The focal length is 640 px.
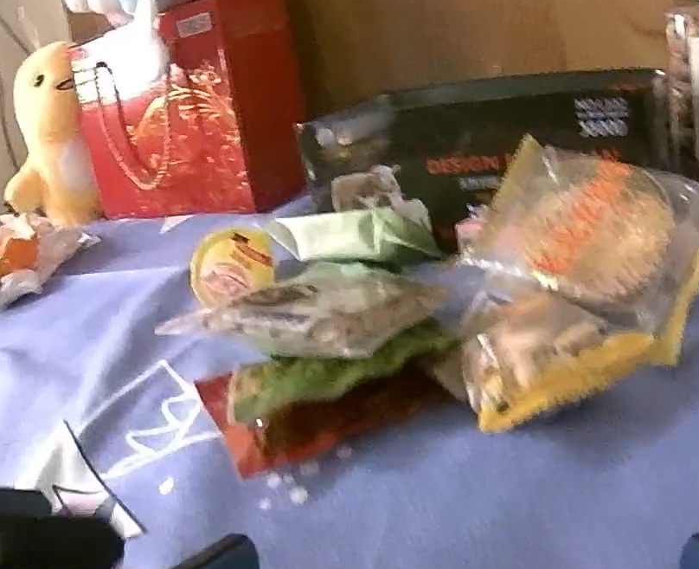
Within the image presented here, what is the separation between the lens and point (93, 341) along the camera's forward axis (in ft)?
1.215

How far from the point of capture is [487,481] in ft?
0.587

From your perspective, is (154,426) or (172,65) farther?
(172,65)

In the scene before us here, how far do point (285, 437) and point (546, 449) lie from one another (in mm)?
85

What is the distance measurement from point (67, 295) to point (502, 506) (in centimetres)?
40.6

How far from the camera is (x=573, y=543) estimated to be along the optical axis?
0.487 feet

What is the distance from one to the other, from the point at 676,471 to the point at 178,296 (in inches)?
12.01

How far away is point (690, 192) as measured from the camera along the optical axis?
234mm

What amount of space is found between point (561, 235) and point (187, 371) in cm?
17.8

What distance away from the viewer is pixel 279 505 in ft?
0.645

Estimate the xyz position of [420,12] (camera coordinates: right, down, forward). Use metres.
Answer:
(0.053, -0.240, 0.533)

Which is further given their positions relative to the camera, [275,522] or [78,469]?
[78,469]

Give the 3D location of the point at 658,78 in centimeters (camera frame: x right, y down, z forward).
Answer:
(18.4, -13.5, 35.5)

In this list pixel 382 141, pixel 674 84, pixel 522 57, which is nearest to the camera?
pixel 382 141

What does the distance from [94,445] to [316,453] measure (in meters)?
0.114

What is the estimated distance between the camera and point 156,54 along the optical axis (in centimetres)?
48.3

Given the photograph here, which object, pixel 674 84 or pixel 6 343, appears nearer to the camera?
pixel 674 84

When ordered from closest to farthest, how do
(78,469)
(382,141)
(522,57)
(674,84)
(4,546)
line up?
(4,546) → (78,469) → (382,141) → (674,84) → (522,57)

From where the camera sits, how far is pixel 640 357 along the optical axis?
0.182 meters

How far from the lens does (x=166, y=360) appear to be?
0.314 metres

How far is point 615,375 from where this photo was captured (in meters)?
0.182

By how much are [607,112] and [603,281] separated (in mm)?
101

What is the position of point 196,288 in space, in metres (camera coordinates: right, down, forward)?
(-0.084, 0.001, 0.350)
